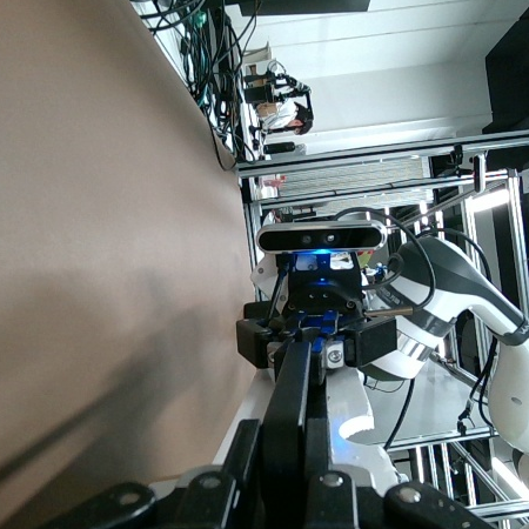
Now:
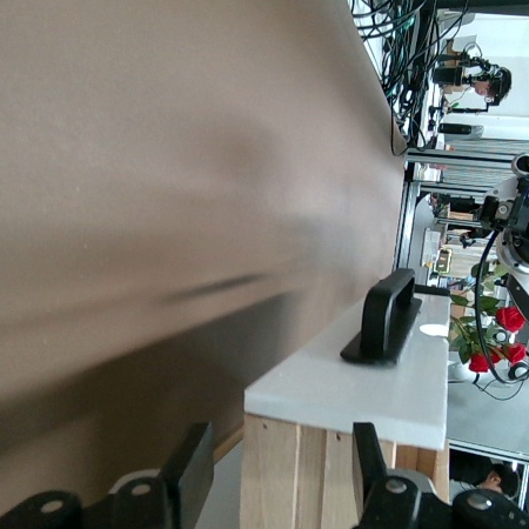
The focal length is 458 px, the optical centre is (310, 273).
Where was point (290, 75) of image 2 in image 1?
[43, 40]
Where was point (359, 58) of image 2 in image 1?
[150, 50]
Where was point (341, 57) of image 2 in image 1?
[123, 41]
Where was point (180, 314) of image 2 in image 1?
out of view
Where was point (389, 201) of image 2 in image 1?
[232, 219]
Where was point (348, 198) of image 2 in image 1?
[180, 213]
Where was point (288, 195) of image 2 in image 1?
[85, 204]
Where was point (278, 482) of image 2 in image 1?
out of view
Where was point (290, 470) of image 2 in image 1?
out of view
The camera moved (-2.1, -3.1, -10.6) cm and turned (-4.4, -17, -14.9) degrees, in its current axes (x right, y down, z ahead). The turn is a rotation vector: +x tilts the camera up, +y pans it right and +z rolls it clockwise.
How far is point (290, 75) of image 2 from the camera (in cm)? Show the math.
Match in image 1: (43, 40)
Lens distortion: small
Corrected for the turn = (43, 40) rotated by (4.4, 17, 14.9) degrees = (260, -22)
Disparity in y = -22 − 75 = -97 px
Pixels from centre = -22 − 273 = -295 px
Depth = (focal length × move down − pixels from centre × move ahead) / disparity = (458 × (-3.1) − (-295) × (-10.6)) / (-97) = (-1419.8 − 3127) / (-97) = -4546.8 / (-97) = 46.9 cm
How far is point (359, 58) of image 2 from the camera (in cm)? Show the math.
Match in image 1: (150, 50)
Lens distortion: small
Corrected for the turn = (150, 50) rotated by (4.4, 17, 14.9) degrees = (353, -2)
Disparity in y = -2 − 58 = -60 px
Pixels from centre = -2 − 273 = -275 px
Depth = (focal length × move down − pixels from centre × move ahead) / disparity = (458 × (-3.1) − (-275) × (-10.6)) / (-60) = (-1419.8 − 2915) / (-60) = -4334.8 / (-60) = 72.2 cm
